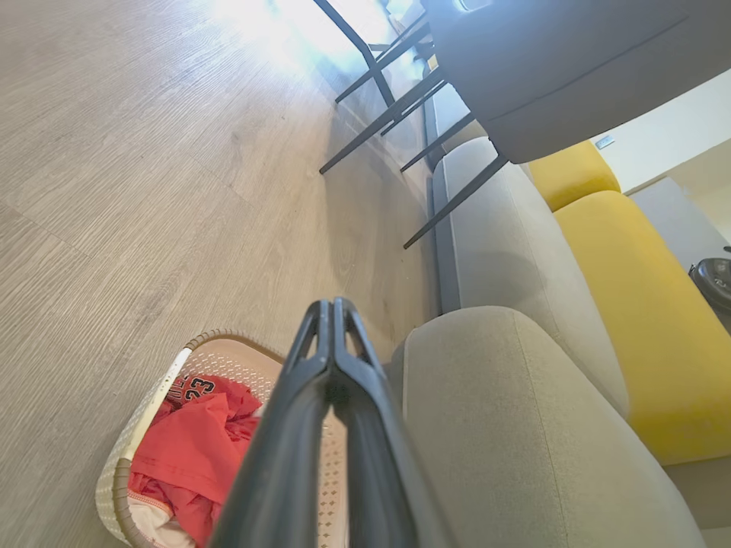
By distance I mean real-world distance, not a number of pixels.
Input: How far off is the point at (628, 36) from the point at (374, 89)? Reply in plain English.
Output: The distance from the point at (374, 89) to the point at (628, 36) is 120.7 cm.
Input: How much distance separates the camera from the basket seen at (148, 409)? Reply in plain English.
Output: The distance from the camera to the basket seen at (148, 409) is 31.4 cm.
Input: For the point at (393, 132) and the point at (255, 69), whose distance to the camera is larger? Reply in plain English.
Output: From the camera's viewpoint, the farther of the point at (393, 132) and the point at (255, 69) is the point at (393, 132).
